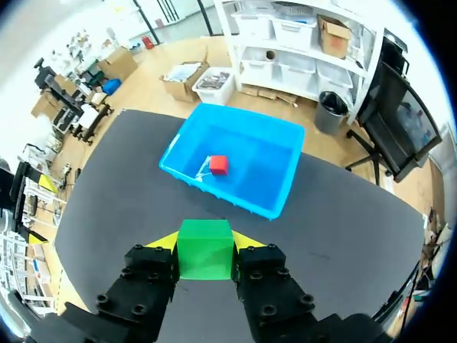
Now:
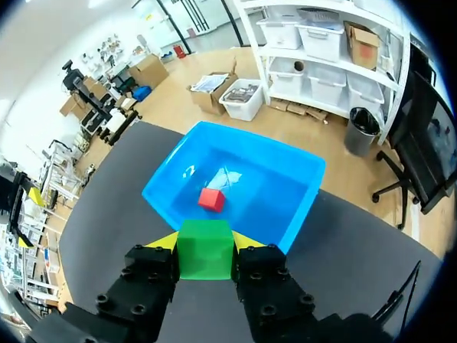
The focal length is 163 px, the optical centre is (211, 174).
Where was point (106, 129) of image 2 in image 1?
[79, 126]
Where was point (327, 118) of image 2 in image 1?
[297, 101]
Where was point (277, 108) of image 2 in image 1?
[248, 93]
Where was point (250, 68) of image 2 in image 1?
[221, 56]
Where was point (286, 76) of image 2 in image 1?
[258, 64]
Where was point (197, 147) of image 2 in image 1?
[198, 126]
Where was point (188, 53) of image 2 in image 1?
[157, 43]
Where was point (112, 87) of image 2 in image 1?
[82, 83]
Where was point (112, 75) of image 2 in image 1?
[82, 70]
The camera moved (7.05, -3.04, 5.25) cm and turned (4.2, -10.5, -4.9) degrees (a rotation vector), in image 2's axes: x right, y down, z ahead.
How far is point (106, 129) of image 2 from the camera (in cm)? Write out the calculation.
Same point in image 1: (79, 126)
Lens distortion: too large to triangulate
Depth by eye ~ 228.3 cm
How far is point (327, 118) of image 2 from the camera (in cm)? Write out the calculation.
Same point in image 1: (297, 101)
Lens distortion: too large to triangulate
Depth by eye ~ 104.3 cm
